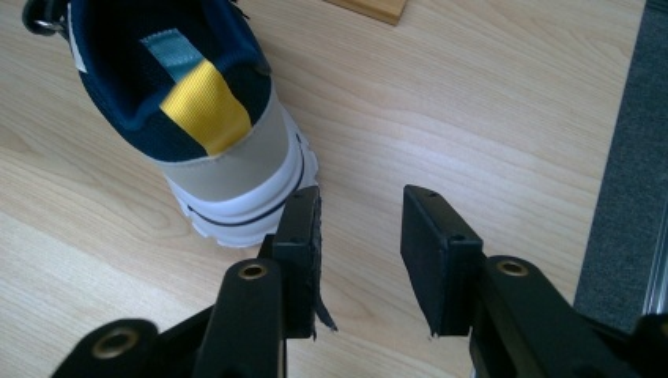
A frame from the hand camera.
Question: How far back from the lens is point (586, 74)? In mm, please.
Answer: It's 234 millimetres away.

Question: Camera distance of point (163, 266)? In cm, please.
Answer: It's 19.7 centimetres away.

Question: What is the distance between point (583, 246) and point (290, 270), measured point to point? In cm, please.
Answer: Best guess: 20.3 centimetres.

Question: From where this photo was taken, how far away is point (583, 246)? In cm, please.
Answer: 20.2 centimetres or so.

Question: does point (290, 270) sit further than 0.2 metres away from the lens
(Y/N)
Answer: N

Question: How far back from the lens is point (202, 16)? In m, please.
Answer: I'd estimate 0.177 metres.

